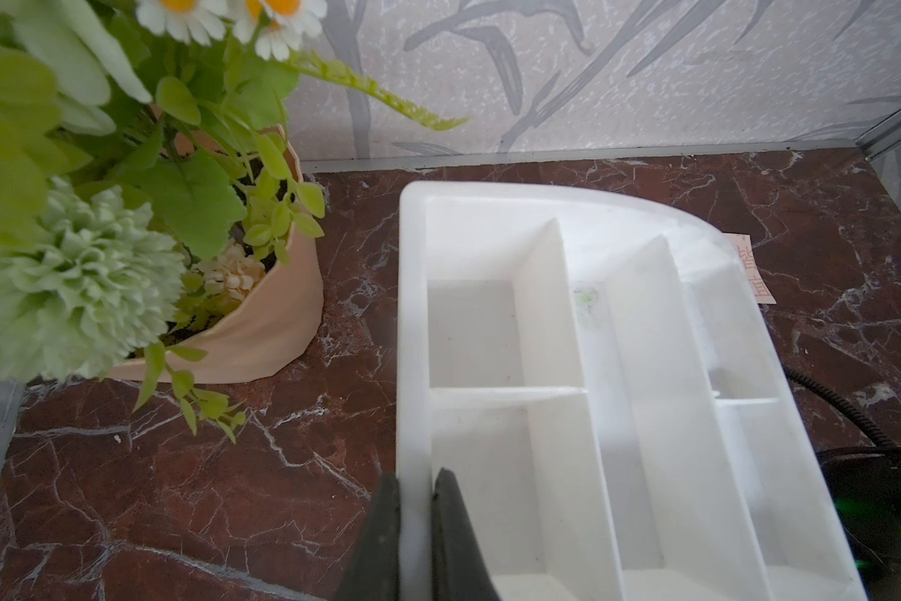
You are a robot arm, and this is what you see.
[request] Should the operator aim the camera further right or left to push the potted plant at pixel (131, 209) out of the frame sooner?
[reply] right
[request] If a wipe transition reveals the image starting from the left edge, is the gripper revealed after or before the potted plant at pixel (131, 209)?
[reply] after
